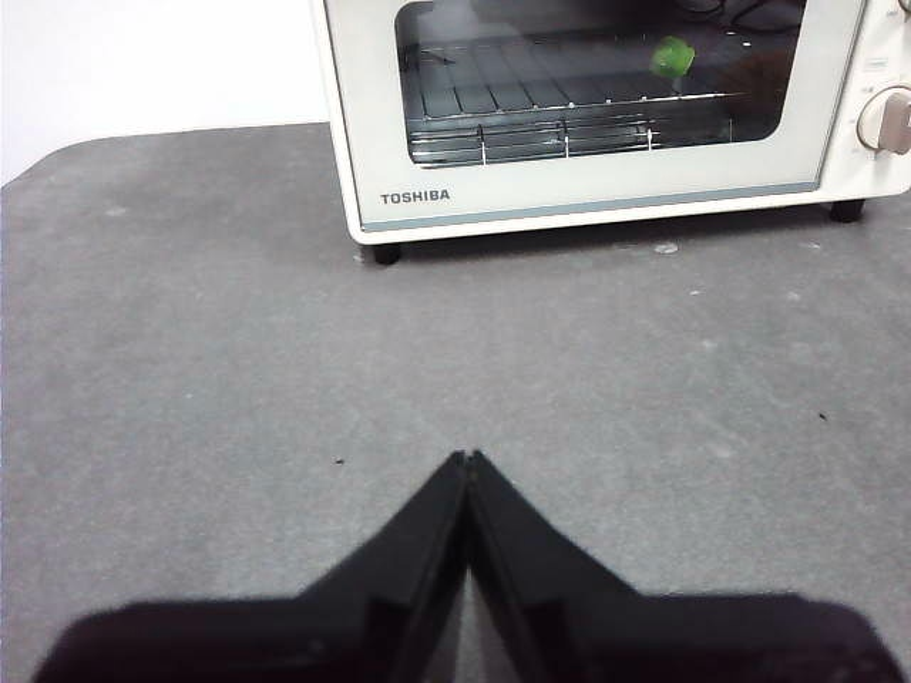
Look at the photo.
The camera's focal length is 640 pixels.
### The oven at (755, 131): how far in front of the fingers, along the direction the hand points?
roughly 307 mm

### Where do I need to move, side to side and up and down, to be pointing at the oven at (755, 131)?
right by 173 mm, then up by 53 mm

